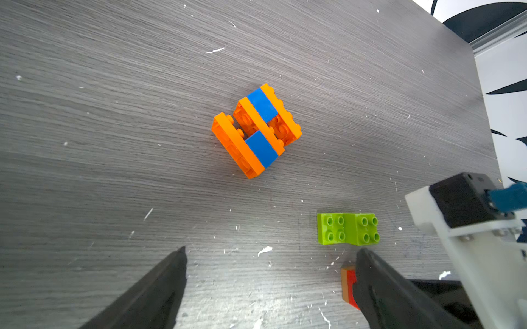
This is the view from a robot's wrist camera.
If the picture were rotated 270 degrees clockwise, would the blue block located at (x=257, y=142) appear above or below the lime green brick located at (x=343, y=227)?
below
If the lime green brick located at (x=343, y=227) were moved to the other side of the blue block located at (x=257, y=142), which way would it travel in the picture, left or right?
left
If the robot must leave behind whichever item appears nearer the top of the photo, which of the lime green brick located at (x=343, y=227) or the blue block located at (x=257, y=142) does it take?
the lime green brick
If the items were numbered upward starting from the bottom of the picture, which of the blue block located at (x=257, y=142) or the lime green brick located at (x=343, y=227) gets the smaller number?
the lime green brick
